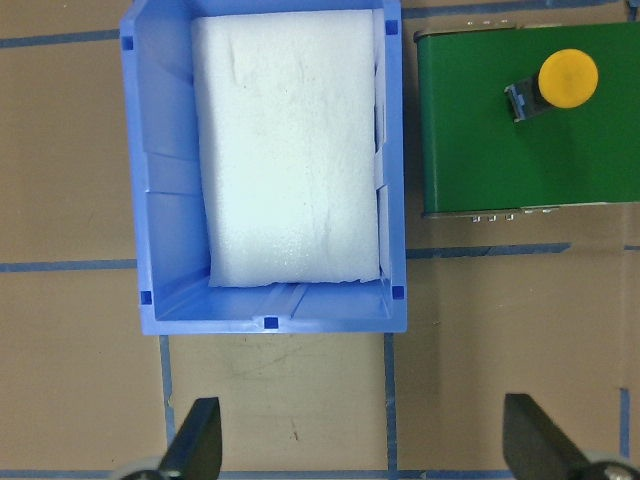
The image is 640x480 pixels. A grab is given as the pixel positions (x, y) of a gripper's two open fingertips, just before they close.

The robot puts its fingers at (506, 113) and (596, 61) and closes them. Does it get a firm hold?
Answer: Yes

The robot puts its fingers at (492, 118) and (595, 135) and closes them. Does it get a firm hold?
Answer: No

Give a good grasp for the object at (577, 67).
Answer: [[531, 52], [571, 124]]

